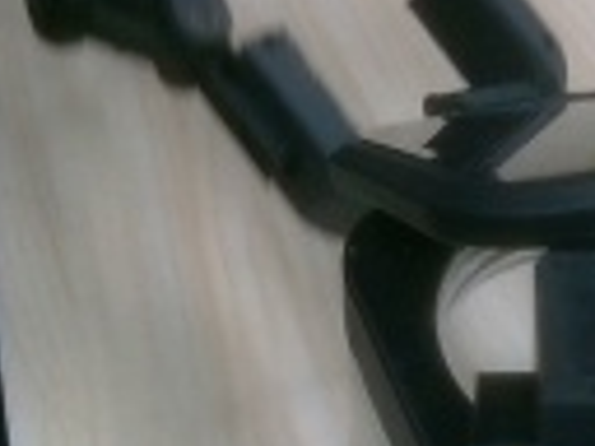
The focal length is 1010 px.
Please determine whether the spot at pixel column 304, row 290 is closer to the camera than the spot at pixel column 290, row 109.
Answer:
no
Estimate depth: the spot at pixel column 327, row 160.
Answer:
18.0 cm
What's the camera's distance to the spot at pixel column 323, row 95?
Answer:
18.7 cm
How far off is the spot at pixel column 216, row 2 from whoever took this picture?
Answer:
18.8 cm
